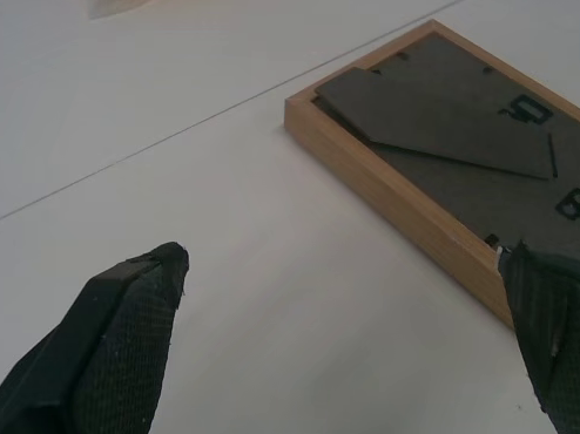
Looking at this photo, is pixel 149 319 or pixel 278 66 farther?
pixel 278 66

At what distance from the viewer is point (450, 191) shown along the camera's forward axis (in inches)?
7.84

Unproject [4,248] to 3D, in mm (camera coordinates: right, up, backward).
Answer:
(-129, -14, -211)

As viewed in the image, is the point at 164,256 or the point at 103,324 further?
the point at 164,256

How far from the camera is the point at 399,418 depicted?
16.4cm

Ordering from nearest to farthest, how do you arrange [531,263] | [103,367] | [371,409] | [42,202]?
[103,367] → [531,263] → [371,409] → [42,202]

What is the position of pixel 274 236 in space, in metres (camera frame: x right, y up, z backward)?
(-0.007, -0.009, -0.214)

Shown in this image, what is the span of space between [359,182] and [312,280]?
0.053m

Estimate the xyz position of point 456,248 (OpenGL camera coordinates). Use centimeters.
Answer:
(6.9, -1.3, -19.0)

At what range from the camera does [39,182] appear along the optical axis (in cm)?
23.1

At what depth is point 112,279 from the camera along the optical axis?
77 millimetres

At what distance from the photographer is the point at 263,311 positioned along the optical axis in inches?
7.55

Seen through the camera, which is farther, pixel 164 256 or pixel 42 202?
pixel 42 202

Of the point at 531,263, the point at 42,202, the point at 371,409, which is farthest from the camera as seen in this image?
the point at 42,202

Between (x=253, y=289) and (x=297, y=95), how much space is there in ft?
0.335

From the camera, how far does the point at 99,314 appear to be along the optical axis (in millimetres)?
69

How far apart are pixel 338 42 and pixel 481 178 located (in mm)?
139

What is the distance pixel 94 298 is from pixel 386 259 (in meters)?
0.154

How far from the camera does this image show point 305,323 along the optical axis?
189 mm

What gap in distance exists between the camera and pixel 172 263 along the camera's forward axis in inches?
3.77

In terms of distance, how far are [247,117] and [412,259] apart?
0.387 feet

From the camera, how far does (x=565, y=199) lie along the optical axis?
0.199 metres

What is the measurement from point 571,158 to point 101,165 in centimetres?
22.9
